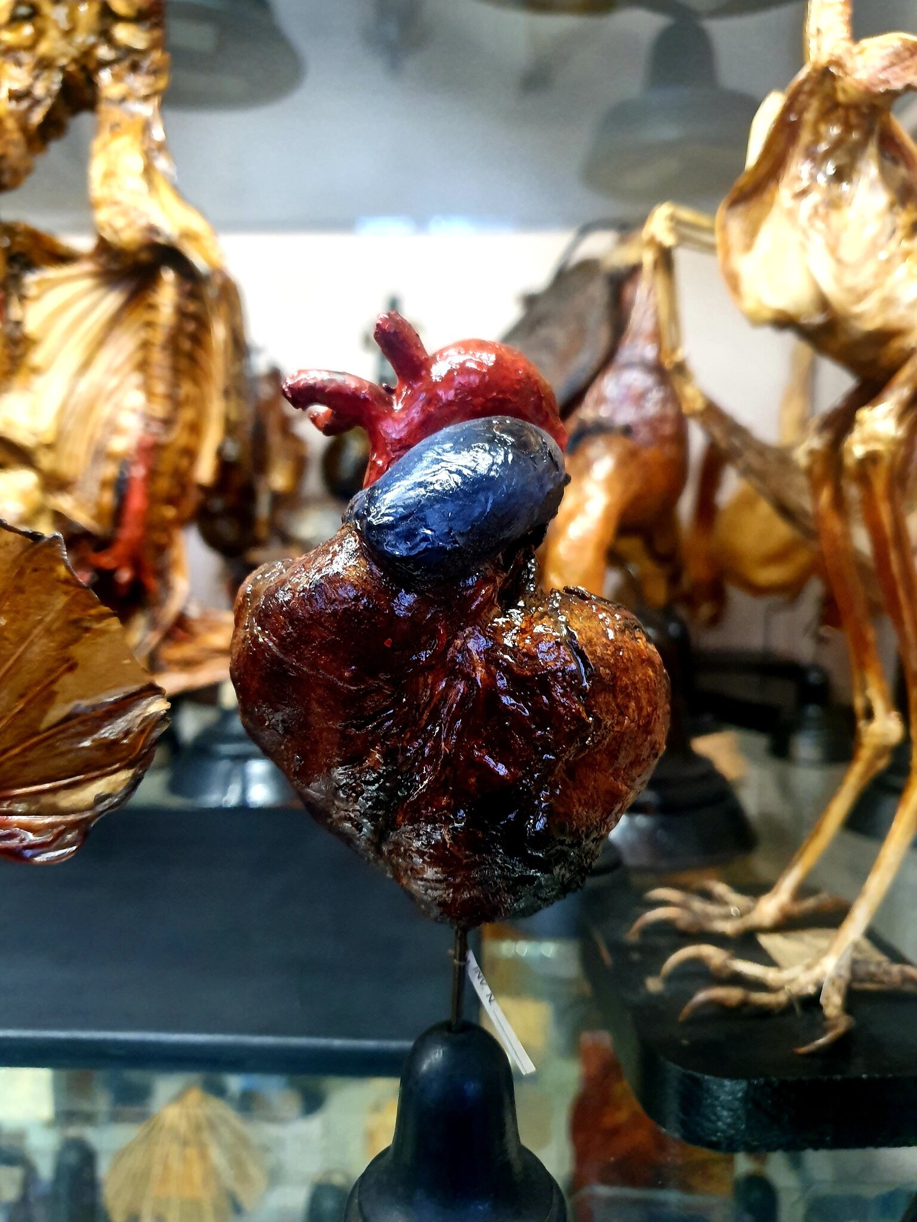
Whats the length of the metal mounting rod seen at column 459, row 974
Give it in meters.
Answer:
It's 0.023m long.
What gripper opening do I need for the metal mounting rod seen at column 459, row 974 in meters?
Answer:
Close to 0.003m.
Could you tell me how far apart the white paper label tag seen at column 498, row 1018 and the metal mounting rod seen at column 459, row 974 really are in meters?
Answer:
That's roughly 0.017m.
What's the depth to the metal mounting rod seen at column 459, row 974 in meters?
Answer:
About 0.281m.
